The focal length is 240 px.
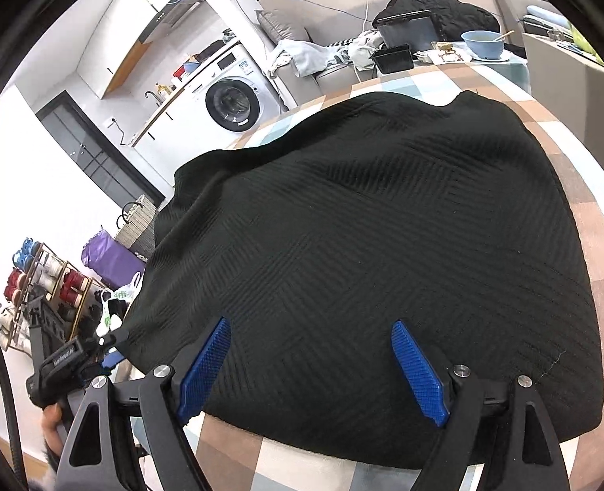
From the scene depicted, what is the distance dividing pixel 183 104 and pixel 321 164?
95.55 inches

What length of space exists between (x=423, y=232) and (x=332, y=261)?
66 millimetres

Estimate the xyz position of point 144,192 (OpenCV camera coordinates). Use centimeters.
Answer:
(-205.8, -71.1, 263.4)

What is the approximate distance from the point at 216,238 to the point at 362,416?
8.97 inches

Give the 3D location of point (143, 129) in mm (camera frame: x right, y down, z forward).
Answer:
(-1919, -1425, 2220)

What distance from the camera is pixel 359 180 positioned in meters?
0.201

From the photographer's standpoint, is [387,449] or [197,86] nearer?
[387,449]

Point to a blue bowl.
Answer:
(482, 44)

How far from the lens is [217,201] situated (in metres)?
0.299

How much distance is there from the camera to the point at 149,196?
269.9cm

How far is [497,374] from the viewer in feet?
0.246

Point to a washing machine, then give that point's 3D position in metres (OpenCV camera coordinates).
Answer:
(232, 104), at (-0.613, -1.245, 1.804)

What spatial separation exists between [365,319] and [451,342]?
0.051 m

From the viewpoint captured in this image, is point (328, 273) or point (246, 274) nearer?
point (328, 273)

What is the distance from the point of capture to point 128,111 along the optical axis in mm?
2256

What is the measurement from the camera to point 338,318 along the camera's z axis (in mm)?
139

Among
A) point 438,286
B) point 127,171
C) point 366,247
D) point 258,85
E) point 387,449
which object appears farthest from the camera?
point 127,171

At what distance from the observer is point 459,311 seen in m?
0.105

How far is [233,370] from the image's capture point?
148 millimetres
